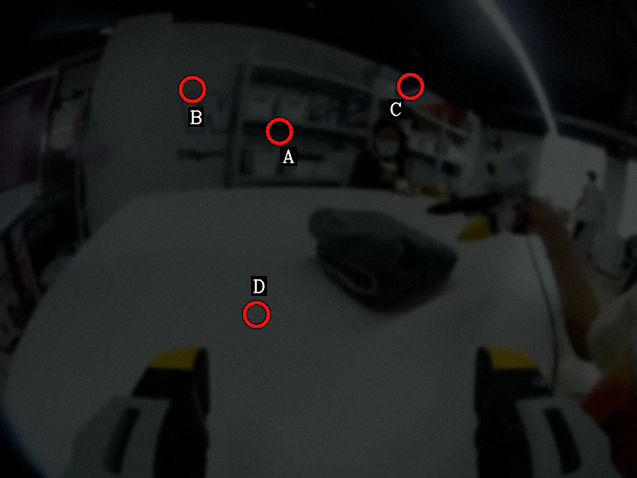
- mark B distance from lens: 7 feet
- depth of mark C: 11 feet
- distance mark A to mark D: 9 feet
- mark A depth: 9 feet
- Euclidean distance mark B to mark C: 12 feet
